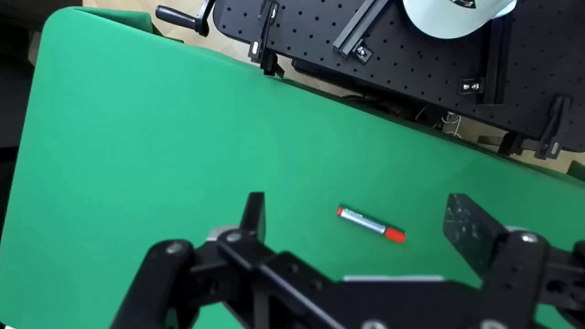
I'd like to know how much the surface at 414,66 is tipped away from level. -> 2 degrees
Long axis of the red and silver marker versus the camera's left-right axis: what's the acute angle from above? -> 22 degrees
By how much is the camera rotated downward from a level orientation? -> 79 degrees
